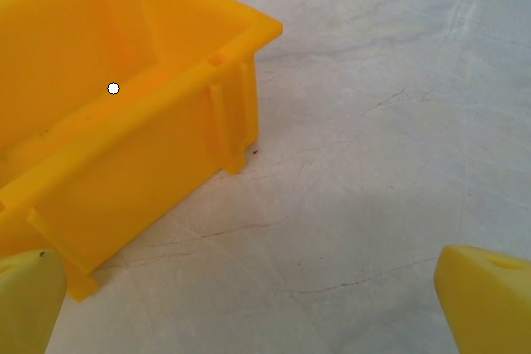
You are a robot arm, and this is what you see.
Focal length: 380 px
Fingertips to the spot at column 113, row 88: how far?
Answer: 7.4 inches.
